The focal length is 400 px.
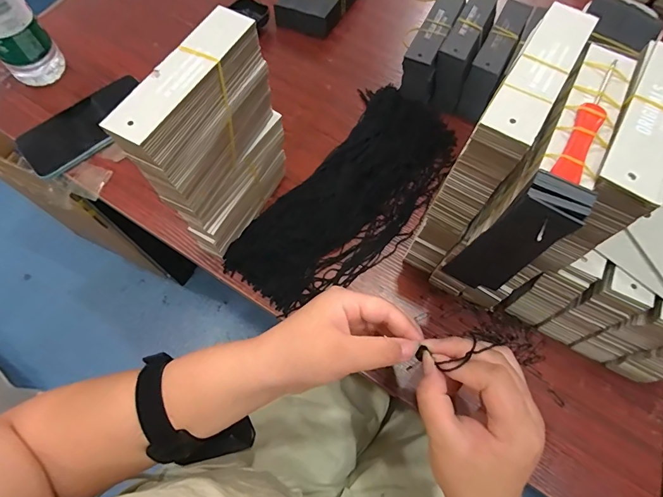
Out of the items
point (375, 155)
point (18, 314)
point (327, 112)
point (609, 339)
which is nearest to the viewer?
point (609, 339)

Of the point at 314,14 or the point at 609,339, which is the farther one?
the point at 314,14

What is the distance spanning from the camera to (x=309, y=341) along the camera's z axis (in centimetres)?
27.3

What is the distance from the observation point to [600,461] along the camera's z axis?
1.167 ft

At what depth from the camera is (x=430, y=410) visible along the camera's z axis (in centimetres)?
26.3

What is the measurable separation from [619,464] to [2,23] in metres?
0.76

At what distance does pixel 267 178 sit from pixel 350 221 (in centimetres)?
9.9

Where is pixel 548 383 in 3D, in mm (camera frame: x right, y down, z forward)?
(209, 130, 382)

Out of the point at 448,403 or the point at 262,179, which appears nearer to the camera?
the point at 448,403

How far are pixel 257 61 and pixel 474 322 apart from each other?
31.5 centimetres

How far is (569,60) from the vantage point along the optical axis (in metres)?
0.26

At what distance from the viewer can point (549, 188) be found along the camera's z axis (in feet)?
0.69

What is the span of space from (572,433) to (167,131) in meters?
0.42

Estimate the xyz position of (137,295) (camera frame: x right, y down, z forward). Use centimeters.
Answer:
(-55.8, 13.6, 114.3)

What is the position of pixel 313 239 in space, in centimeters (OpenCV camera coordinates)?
(-1.9, -0.9, 42.0)

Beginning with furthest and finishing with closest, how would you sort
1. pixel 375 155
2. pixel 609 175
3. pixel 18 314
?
pixel 18 314
pixel 375 155
pixel 609 175

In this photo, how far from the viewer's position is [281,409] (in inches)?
18.92

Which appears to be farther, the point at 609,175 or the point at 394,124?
the point at 394,124

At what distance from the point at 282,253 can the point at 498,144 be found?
24.2 centimetres

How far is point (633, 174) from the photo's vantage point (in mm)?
221

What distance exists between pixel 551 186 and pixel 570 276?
15.0 cm

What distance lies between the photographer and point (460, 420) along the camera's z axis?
265 mm

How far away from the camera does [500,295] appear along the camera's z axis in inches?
14.63
